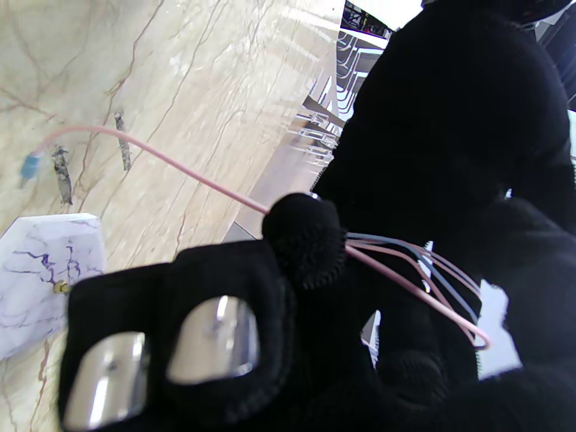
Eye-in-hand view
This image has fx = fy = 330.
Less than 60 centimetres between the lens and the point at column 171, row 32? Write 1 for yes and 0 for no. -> 1
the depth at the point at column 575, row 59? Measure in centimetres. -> 336.9 centimetres
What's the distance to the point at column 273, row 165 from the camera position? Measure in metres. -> 0.770 metres
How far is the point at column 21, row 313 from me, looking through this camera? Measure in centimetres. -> 20.5 centimetres
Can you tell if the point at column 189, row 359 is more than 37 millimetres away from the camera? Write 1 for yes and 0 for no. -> 1
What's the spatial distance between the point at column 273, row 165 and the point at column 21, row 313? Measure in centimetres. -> 60.5 centimetres
